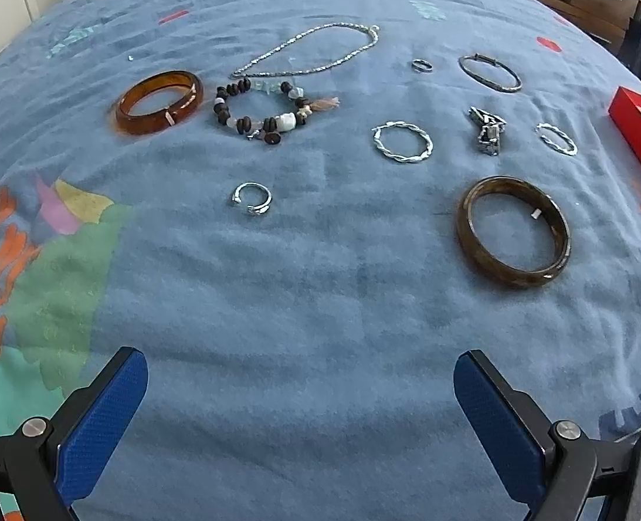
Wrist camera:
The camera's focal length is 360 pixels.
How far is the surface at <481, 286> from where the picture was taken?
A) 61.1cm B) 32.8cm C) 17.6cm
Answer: C) 17.6cm
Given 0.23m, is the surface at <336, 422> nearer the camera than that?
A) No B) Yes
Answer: B) Yes
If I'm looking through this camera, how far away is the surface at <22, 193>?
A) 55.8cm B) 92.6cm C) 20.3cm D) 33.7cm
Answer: C) 20.3cm
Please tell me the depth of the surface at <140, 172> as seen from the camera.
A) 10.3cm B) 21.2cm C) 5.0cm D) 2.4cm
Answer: B) 21.2cm
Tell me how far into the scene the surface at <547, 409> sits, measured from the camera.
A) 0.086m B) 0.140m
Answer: B) 0.140m
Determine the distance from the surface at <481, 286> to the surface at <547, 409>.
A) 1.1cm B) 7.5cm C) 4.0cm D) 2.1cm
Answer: B) 7.5cm
